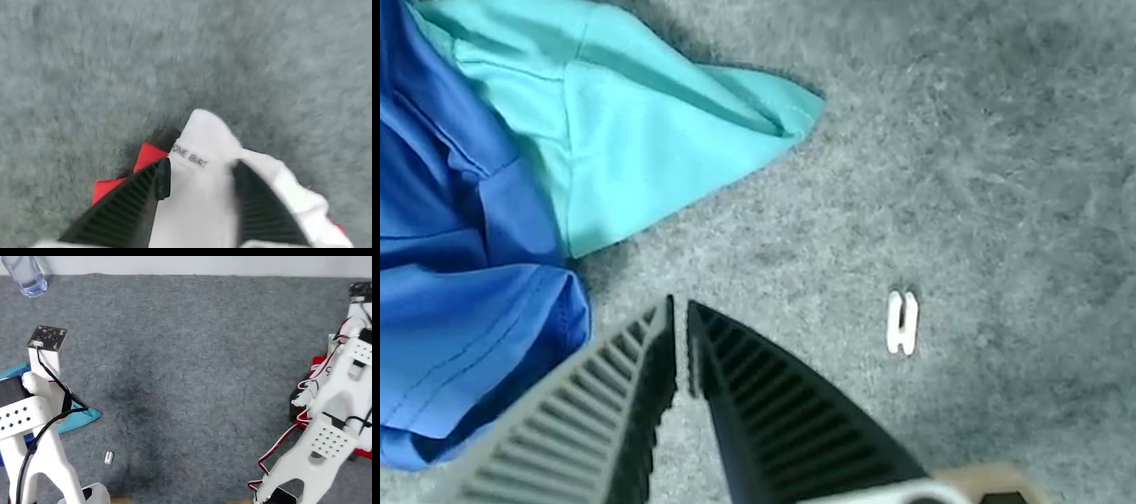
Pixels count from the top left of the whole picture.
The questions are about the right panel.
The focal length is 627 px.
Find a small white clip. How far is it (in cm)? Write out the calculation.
Location: (904, 321)
Endpoints: (901, 352), (904, 293)
Span in the image = √((904 - 901)² + (352 - 293)²) = 59 px
Real span ≈ 2.4 cm
Depth = focal length × real span / span in the image = 627 × 2.4 / 59 = 25.5 cm
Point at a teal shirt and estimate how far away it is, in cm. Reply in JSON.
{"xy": [630, 132], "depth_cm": 21.0}
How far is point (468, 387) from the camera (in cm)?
18.6
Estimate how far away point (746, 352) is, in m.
0.112
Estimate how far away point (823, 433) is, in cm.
8.9
